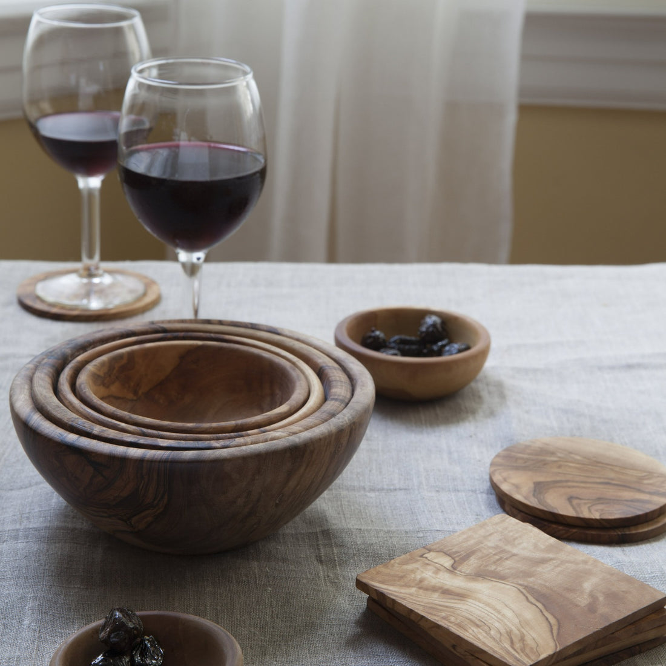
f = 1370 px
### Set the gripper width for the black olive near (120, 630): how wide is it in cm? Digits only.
2.0

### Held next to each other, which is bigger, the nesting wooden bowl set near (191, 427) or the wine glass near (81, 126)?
wine glass

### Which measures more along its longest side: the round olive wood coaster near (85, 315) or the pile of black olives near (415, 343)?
round olive wood coaster

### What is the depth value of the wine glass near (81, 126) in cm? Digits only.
101.5

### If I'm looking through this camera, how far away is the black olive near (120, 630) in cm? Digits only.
60.6

